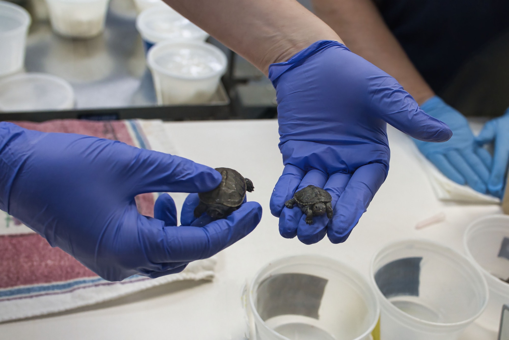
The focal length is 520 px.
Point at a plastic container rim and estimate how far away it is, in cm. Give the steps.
Pixel: (319, 261)
Endpoints: (251, 279), (375, 295)
Span in pixels = sqrt((375 - 251)^2 + (295 - 279)^2) = 125 px
Real span ≈ 11.0 cm
Depth = focal length * real span / span in pixels = 520 * 11.0 / 125 = 45.8 cm
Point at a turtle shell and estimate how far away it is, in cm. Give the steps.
Pixel: (226, 189)
Endpoints: (205, 203), (243, 178)
Span in pixels = sqrt((243 - 205)^2 + (203 - 178)^2) = 45 px
Real span ≈ 3.7 cm
Depth = focal length * real span / span in pixels = 520 * 3.7 / 45 = 42.8 cm
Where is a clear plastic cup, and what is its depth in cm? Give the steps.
Pixel: (186, 71)
Endpoints: (152, 73), (225, 68)
Span in pixels = sqrt((225 - 152)^2 + (73 - 68)^2) = 73 px
Real span ≈ 10.9 cm
Depth = focal length * real span / span in pixels = 520 * 10.9 / 73 = 77.6 cm
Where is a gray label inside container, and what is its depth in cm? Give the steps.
Pixel: (290, 295)
Endpoints: (256, 300), (324, 290)
Span in pixels = sqrt((324 - 256)^2 + (300 - 290)^2) = 69 px
Real span ≈ 6.3 cm
Depth = focal length * real span / span in pixels = 520 * 6.3 / 69 = 47.5 cm
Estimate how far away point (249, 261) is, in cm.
53.1
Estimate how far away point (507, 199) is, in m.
0.614
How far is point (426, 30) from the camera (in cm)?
71.4
